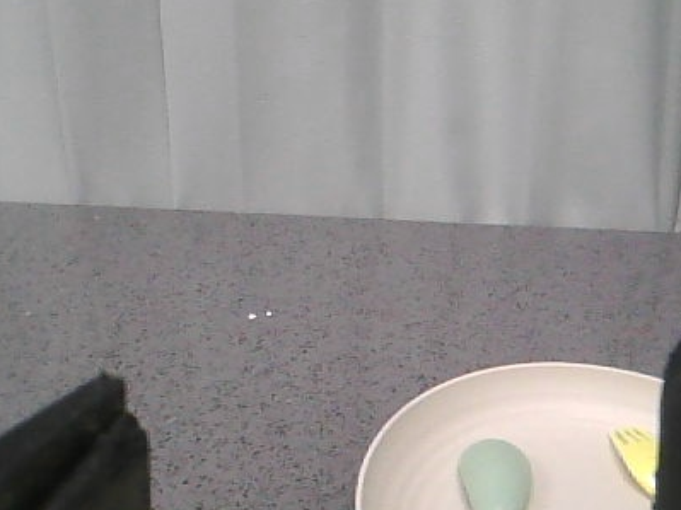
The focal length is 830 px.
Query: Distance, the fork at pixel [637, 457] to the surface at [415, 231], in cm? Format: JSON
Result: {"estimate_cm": 34.0}
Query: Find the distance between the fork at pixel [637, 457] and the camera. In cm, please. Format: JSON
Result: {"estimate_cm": 42.6}
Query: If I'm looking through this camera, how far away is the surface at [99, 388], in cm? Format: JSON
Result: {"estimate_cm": 9.7}
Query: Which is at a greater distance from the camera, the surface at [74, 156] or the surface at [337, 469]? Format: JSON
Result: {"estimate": "surface at [74, 156]"}
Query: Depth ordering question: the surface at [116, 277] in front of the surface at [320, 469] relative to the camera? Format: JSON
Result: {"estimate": false}
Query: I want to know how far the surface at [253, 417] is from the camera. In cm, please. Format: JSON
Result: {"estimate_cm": 48.3}
